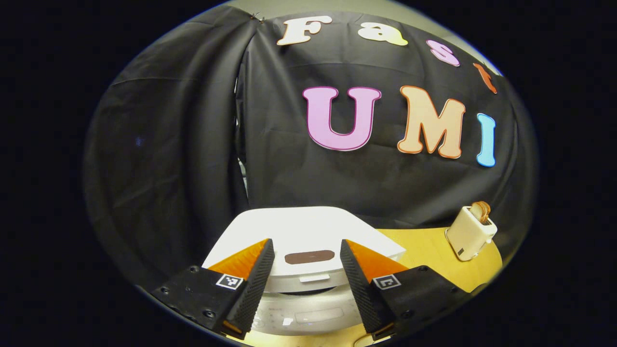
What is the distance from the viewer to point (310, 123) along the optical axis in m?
0.600

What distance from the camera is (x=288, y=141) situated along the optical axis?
2.030 feet

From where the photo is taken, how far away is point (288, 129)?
0.604 m

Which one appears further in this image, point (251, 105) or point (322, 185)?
point (322, 185)

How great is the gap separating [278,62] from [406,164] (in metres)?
0.750

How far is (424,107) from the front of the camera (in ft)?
1.364

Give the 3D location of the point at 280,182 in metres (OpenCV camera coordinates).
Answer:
(-0.123, 0.036, 0.680)

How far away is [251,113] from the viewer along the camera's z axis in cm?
55.4

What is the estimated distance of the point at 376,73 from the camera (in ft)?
1.411

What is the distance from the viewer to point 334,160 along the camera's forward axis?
0.628 meters

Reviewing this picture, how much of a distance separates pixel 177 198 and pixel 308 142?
1.839ft

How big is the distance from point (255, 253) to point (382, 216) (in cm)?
68.8

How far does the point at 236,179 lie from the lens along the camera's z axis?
63.8 cm

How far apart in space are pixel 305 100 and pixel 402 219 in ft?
2.492

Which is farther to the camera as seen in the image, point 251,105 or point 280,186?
point 280,186

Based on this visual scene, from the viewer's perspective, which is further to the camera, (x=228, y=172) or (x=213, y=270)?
(x=228, y=172)

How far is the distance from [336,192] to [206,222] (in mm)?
584

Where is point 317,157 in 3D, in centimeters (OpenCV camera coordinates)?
(4.0, -8.5, 64.1)

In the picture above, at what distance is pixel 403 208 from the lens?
0.608 m

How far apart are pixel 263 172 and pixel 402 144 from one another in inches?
23.32

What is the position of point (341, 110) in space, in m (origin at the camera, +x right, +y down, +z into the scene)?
(0.131, -0.290, 0.550)
